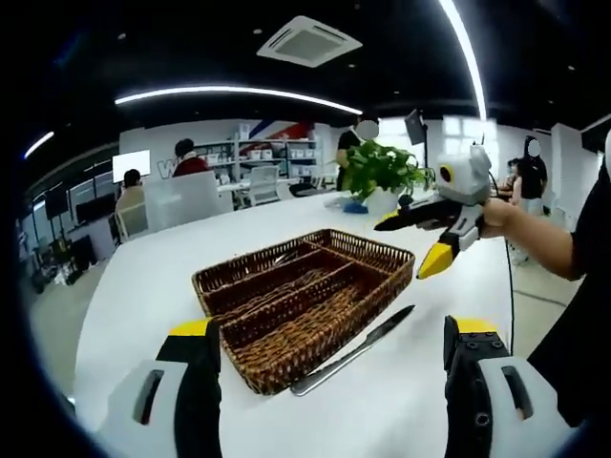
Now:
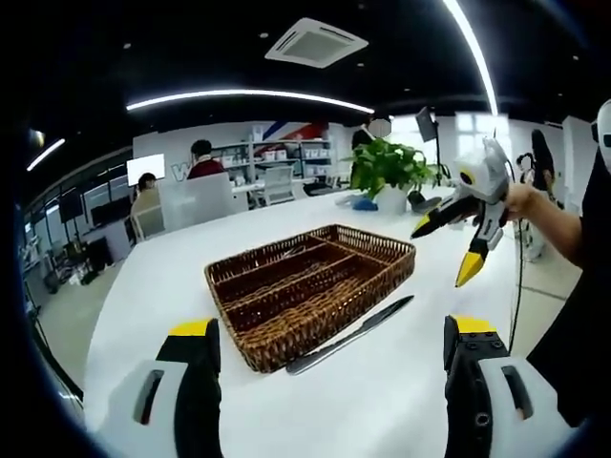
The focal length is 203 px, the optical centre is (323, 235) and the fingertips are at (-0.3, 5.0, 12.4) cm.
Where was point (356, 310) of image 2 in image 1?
[359, 323]
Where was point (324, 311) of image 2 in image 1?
[330, 328]
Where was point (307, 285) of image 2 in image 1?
[306, 296]
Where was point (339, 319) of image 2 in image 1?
[343, 333]
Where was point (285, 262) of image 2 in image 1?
[279, 271]
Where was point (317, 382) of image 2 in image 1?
[321, 398]
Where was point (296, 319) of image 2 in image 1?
[295, 333]
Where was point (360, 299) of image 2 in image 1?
[364, 311]
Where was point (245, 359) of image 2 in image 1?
[246, 382]
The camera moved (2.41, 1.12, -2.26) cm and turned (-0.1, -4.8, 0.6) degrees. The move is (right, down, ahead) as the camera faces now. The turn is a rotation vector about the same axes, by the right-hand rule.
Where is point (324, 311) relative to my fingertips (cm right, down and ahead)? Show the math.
Same point in image 1: (330, 328)
Lens distortion: small
Without the rotation = (330, 328) rotated by (0.1, 4.8, -0.6) degrees = (348, 328)
Disparity in x = 348 - 324 = 24 px
Pixels from centre = 348 - 323 = 25 px
Depth = (focal length * move right - pixels from centre * move ahead) / disparity = (203 * 2.41 - 25 * (-2.26)) / 24 = (489.23 - (-56.5)) / 24 = 545.73 / 24 = 22.7 cm
Right of the camera ≈ 0.0 cm
Down from the camera ≈ 9.0 cm
From the fingertips = (right, down, depth) - fingertips = (0.0, 9.0, 22.7) - (-0.3, 5.0, 12.4) = (0.3, 4.0, 10.3) cm
Between the fingers? no
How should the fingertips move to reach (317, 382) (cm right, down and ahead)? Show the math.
Same point in image 1: (321, 398)
Lens distortion: too large to triangulate
Depth by eye ≈ 17.8 cm
Right of the camera ≈ -0.7 cm
Down from the camera ≈ 16.0 cm
From the fingertips = (right, down, depth) - fingertips = (-0.7, 16.0, 17.8) - (-0.3, 5.0, 12.4) = (-0.4, 11.0, 5.4) cm
Between the fingers? no
